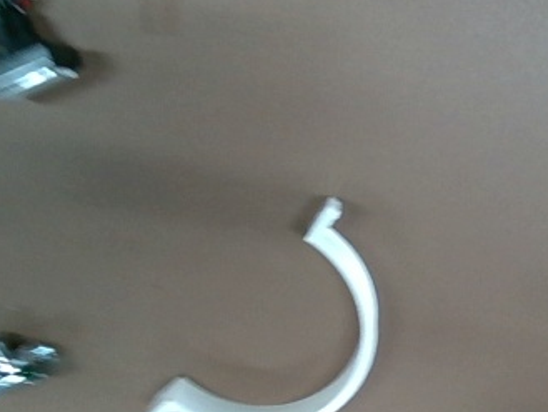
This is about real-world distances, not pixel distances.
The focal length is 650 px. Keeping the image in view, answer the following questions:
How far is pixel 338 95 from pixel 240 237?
0.11 metres

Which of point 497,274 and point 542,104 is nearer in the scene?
point 542,104

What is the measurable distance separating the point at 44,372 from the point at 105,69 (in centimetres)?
21.5

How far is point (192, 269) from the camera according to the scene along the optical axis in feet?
1.42

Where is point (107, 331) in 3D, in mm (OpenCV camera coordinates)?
(-112, 85, 454)

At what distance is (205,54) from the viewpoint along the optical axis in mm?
391

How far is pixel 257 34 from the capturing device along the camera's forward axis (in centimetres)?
38.4

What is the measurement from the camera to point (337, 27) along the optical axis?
376 millimetres

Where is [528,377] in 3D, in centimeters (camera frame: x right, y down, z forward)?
(17.5, 11.8, 42.1)

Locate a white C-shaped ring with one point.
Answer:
[295, 352]

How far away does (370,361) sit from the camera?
1.394 feet

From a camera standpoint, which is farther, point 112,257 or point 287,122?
point 112,257

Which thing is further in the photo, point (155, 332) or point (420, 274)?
point (155, 332)

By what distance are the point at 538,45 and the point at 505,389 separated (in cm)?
23.0

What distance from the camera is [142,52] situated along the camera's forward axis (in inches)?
15.61

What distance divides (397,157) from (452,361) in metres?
0.15

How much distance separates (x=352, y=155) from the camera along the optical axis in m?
0.40

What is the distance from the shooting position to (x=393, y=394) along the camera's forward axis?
1.441ft
